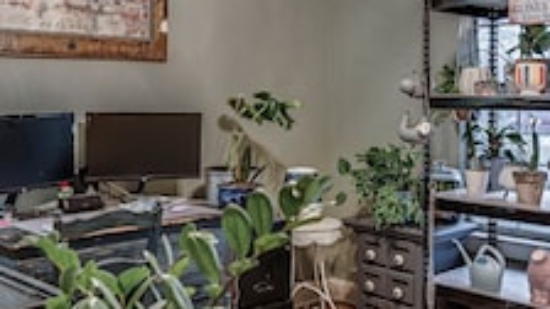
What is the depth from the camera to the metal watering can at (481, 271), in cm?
304.5
